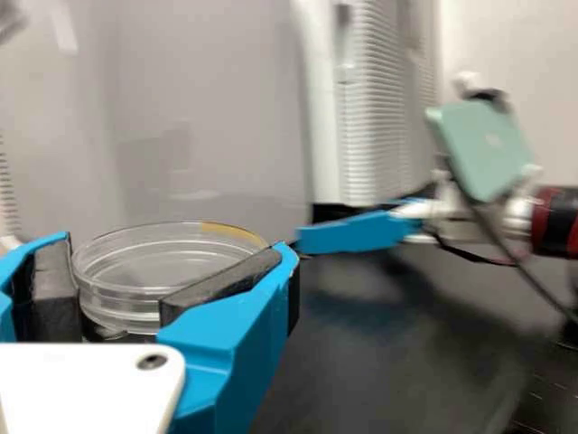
camera depth of the spot at pixel (268, 88):
21 inches
the spot at pixel (377, 219) to the spot at pixel (295, 154) dist:
9 inches
3D distance between the spot at pixel (268, 88) and the spot at pixel (140, 64):
7 inches
far object the spot at pixel (295, 154) vs the spot at pixel (140, 64):
the spot at pixel (295, 154)
